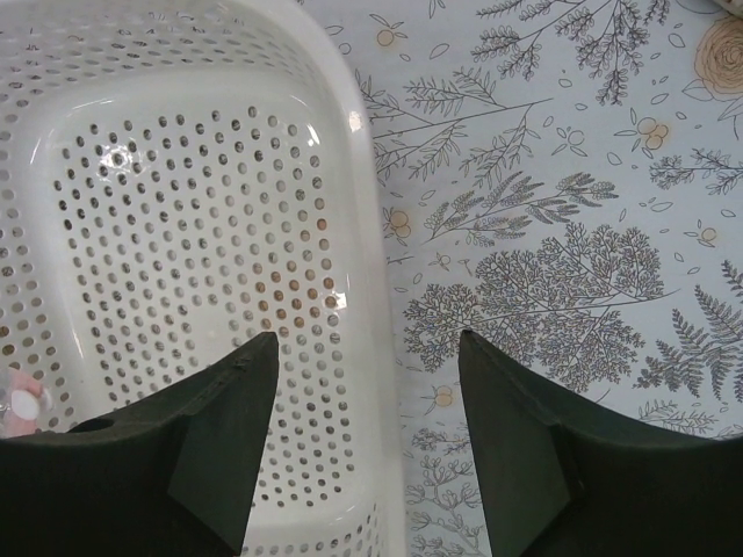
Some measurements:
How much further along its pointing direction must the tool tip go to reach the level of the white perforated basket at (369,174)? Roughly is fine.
I'd say 0.06 m.
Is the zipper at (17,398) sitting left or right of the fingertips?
Pretty sure it's left.
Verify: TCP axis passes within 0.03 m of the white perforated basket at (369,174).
Yes
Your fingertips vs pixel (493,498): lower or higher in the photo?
In the photo, the fingertips appear higher than pixel (493,498).
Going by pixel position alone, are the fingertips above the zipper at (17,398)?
Yes.
